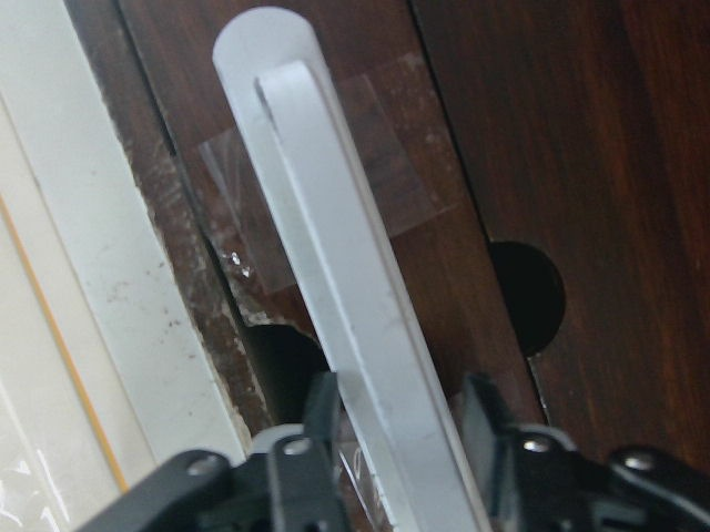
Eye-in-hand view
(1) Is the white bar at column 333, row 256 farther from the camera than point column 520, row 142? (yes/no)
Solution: no
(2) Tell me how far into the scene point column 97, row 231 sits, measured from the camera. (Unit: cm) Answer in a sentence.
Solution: The range from the camera to point column 97, row 231 is 15.6 centimeters.
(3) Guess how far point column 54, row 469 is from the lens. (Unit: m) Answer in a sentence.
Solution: From the lens, point column 54, row 469 is about 0.162 meters away.
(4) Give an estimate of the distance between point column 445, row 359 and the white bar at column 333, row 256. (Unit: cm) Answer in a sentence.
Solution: Taking depth into account, point column 445, row 359 and the white bar at column 333, row 256 are 6.2 centimeters apart.
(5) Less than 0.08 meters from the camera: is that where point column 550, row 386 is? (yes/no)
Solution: no
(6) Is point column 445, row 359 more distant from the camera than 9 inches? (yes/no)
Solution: no
